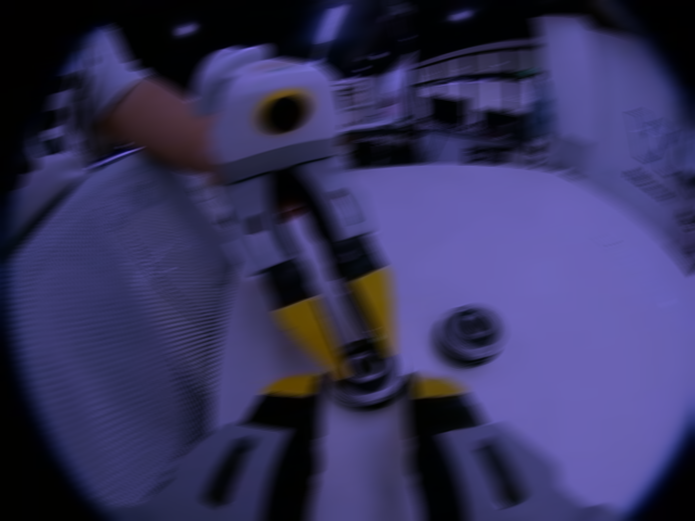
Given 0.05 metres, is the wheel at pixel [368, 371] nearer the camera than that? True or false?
false
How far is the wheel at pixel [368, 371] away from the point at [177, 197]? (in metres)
approx. 0.266 metres
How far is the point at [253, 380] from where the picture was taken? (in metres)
approx. 0.129 metres
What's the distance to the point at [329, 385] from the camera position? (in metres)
approx. 0.127 metres
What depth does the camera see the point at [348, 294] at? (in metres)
approx. 0.130 metres
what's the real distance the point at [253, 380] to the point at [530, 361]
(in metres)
approx. 0.192 metres
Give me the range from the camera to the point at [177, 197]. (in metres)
approx. 0.195 metres
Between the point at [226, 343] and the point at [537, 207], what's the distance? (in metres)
approx. 0.504 metres
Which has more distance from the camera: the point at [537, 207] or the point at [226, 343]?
the point at [537, 207]
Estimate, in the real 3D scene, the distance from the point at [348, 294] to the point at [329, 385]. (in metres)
approx. 0.059 metres
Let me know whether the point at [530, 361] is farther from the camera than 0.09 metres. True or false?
true
